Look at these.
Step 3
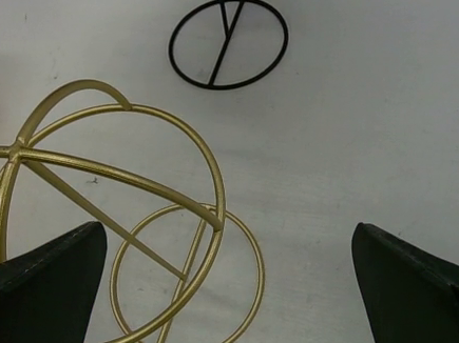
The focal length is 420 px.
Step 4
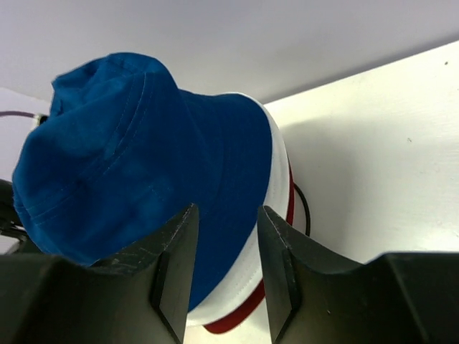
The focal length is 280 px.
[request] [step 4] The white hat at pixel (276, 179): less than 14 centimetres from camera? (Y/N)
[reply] N.
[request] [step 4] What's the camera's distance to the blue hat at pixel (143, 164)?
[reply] 17.3 centimetres.
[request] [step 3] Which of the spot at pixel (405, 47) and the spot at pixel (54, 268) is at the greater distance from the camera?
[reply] The spot at pixel (405, 47) is further away.
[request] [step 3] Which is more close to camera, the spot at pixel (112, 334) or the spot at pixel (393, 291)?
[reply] Should be the spot at pixel (393, 291).
